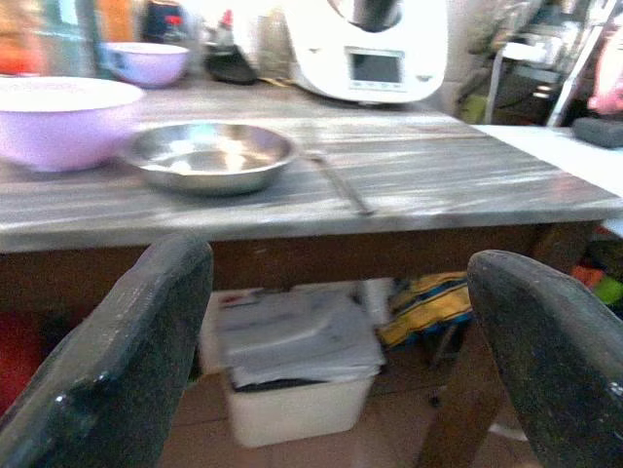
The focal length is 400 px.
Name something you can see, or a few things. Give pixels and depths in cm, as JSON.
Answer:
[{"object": "thin utensil", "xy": [339, 182], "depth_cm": 38.5}, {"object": "steel bowl", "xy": [210, 154], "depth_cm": 38.8}]

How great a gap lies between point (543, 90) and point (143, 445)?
0.902 metres

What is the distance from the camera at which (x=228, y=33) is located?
0.776 m

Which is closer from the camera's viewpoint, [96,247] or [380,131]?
[96,247]

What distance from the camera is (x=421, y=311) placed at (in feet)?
2.970

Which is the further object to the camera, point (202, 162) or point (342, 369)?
point (342, 369)

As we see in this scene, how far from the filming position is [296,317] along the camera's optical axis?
2.874 feet

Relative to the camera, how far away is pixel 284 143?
0.401m

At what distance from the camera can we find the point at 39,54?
494 mm

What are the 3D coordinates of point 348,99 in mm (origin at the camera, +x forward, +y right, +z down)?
(716, 61, -242)

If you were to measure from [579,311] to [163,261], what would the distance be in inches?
3.04

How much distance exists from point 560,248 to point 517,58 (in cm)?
54.8

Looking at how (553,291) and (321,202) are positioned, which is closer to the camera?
(553,291)

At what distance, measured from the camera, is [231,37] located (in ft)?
2.553

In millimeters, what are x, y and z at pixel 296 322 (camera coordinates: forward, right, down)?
(862, -39, 192)

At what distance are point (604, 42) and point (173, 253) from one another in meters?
0.841

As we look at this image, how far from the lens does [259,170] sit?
12.51 inches

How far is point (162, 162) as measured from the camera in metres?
0.353
